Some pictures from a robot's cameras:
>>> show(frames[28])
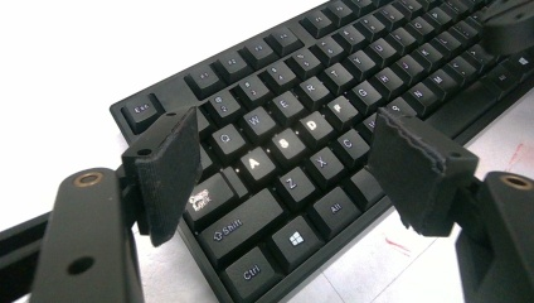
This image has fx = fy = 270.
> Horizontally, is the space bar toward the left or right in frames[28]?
right
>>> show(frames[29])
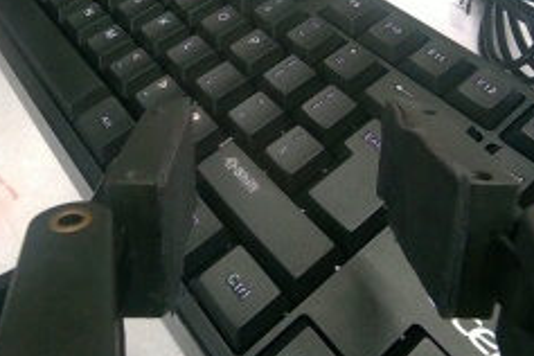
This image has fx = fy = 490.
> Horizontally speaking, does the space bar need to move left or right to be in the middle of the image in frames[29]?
right
